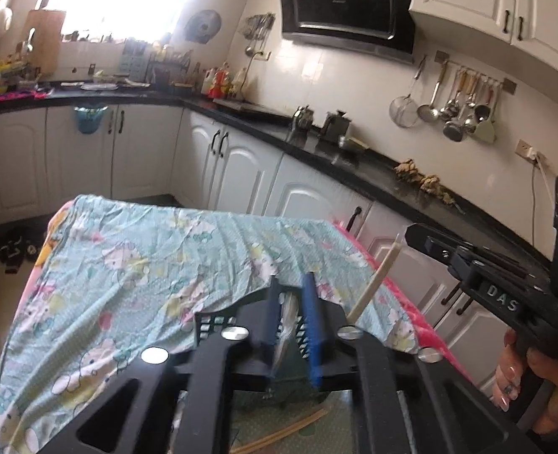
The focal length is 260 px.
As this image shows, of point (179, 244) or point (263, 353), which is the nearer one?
point (263, 353)

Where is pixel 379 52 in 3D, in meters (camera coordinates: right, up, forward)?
(0.507, 0.890, 1.031)

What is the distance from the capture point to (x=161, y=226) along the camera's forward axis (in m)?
0.534

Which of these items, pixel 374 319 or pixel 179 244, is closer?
pixel 374 319

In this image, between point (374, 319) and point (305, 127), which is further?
point (305, 127)

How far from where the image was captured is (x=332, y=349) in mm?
76

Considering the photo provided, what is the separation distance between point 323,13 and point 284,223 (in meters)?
1.251

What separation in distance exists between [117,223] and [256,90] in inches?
61.11

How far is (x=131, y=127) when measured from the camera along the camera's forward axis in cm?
117.3

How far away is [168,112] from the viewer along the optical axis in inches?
50.69

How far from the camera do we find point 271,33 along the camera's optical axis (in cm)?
150.0

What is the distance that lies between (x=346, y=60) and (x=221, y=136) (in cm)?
83.4

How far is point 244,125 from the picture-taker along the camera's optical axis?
1020mm

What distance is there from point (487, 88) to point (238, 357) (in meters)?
1.368

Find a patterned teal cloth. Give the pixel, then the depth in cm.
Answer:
(142, 275), 39.9 cm

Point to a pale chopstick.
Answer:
(286, 330)

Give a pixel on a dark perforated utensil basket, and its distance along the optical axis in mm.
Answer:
(209, 325), 246 mm

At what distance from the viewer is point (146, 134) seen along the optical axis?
1263 mm

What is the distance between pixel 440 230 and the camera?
0.603 m

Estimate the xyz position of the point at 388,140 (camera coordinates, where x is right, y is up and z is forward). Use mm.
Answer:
(552, 439, 1176)
